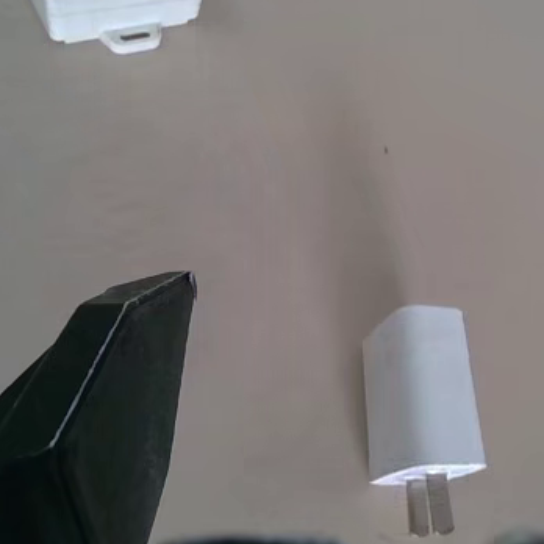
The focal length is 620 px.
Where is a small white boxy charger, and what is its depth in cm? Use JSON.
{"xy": [425, 440], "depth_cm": 17.6}
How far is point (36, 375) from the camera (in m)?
0.065
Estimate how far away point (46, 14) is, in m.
0.221
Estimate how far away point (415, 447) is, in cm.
17.7
